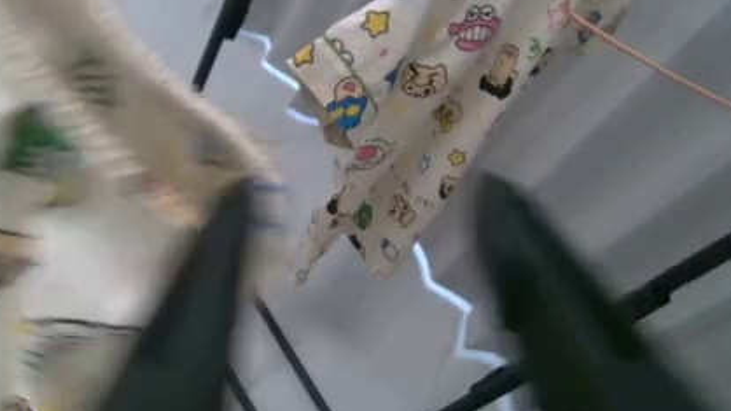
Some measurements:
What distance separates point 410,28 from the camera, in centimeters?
59.2cm

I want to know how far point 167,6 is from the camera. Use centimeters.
164.0cm

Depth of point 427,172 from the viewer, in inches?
30.1in

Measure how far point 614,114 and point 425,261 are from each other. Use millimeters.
592mm

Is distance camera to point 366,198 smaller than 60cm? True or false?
false

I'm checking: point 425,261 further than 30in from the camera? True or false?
true

